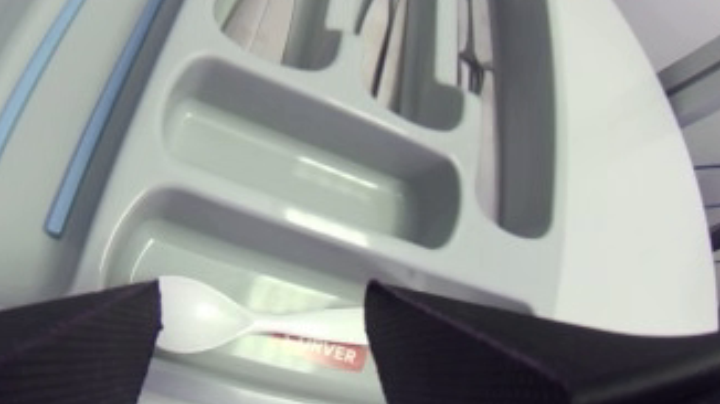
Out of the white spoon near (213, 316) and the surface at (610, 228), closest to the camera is the white spoon near (213, 316).
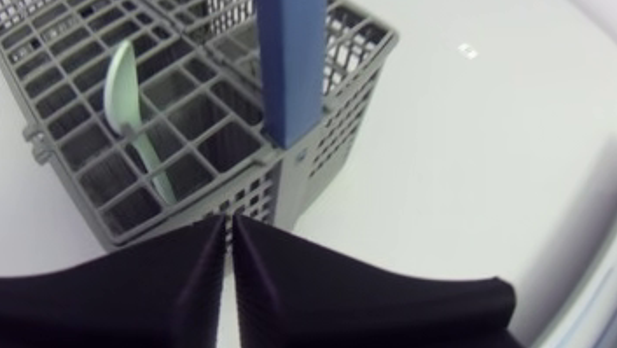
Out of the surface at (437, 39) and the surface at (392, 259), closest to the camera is the surface at (392, 259).
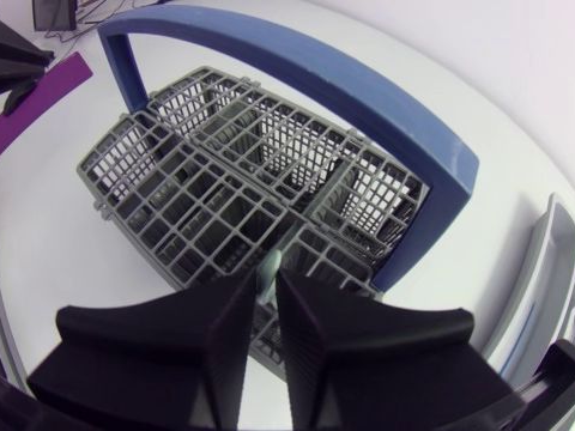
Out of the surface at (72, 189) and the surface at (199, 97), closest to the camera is the surface at (199, 97).
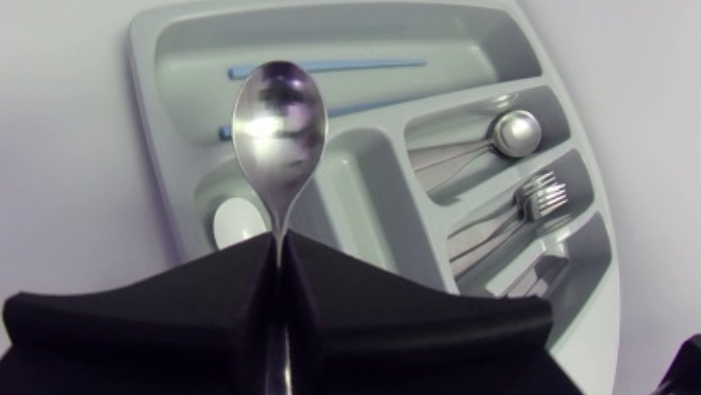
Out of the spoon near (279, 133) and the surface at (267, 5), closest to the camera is the spoon near (279, 133).
